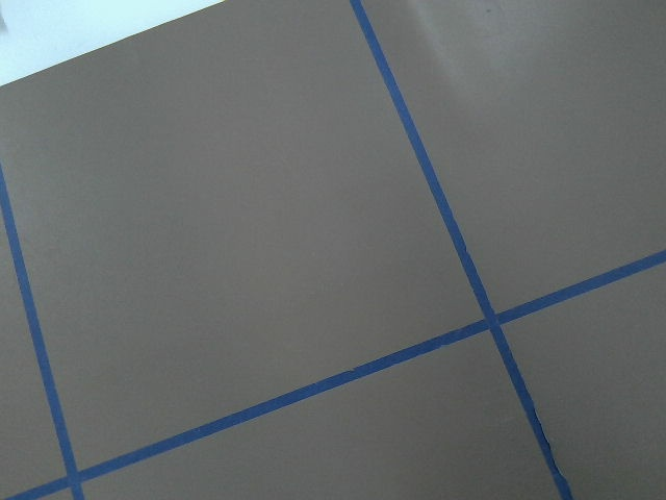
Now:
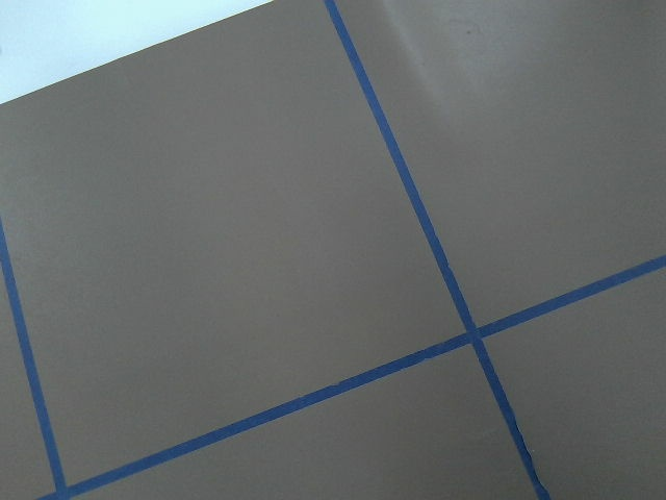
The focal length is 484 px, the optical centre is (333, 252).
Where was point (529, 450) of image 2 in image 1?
[547, 438]
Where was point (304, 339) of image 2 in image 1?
[319, 324]
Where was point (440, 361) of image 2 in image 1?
[458, 348]
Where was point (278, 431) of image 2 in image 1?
[292, 417]
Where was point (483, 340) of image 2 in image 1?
[501, 326]
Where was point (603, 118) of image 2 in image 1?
[626, 100]
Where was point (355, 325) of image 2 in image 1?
[371, 310]
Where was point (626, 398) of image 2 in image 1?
[648, 386]
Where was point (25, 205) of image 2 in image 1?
[34, 186]
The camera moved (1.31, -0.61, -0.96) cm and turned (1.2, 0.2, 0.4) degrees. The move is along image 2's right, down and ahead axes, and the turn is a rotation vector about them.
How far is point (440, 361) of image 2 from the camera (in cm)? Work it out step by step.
Same point in image 1: (458, 348)
Lens distortion: small
With the camera's turn undone = (458, 348) rotated by (-1.2, -0.2, -0.4) degrees = (457, 358)
Shift in x = 457 - 440 = 17 px
Pixels from centre = 457 - 333 = 124 px
Depth = (focal length × move right - pixels from centre × move ahead) / shift = (484 × 1.31 - 124 × (-0.96)) / 17 = (634.04 - (-119.04)) / 17 = 753.08 / 17 = 44.3 cm
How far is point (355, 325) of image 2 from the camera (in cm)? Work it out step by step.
Same point in image 1: (371, 310)
Lens distortion: small
With the camera's turn undone = (371, 310) rotated by (-1.2, -0.2, -0.4) degrees = (370, 320)
Shift in x = 370 - 355 = 15 px
Pixels from centre = 370 - 333 = 37 px
Depth = (focal length × move right - pixels from centre × move ahead) / shift = (484 × 1.31 - 37 × (-0.96)) / 15 = (634.04 - (-35.52)) / 15 = 669.56 / 15 = 44.6 cm
